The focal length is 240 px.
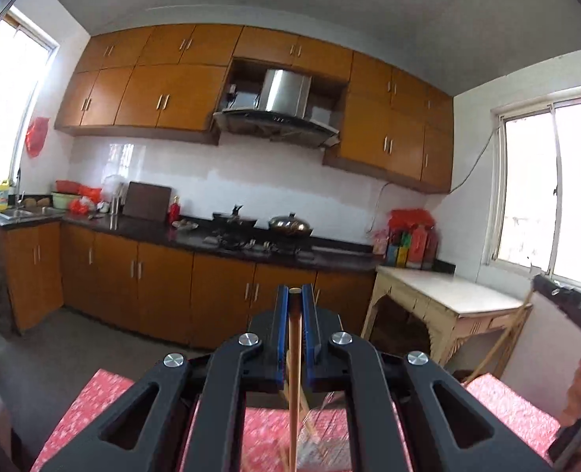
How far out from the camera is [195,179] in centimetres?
183.3

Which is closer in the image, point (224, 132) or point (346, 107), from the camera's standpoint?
point (346, 107)

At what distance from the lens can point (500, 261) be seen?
126.5cm

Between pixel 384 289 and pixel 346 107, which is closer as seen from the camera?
pixel 384 289

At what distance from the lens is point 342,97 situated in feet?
5.46

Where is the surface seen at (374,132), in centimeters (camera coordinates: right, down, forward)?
(62.2, -76.5, 162.1)

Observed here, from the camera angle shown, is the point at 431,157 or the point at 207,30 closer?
the point at 207,30

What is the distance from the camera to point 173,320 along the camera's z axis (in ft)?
4.55

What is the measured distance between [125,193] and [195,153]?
710 millimetres

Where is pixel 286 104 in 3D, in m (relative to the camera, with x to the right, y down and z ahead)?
(-0.029, -0.935, 1.566)

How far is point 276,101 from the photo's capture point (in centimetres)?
154.5

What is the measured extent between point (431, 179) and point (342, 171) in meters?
0.79

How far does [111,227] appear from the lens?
129.7 cm

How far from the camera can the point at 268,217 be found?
195.8 cm

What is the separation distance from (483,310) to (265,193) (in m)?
1.70

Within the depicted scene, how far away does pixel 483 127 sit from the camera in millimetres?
1371

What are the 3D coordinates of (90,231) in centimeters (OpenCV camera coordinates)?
(-133.7, -1.8, 121.8)

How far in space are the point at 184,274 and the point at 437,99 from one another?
2492mm

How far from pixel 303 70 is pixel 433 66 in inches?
45.49

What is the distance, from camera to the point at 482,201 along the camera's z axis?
1.42 m

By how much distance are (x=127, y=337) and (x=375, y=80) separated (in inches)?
105.38
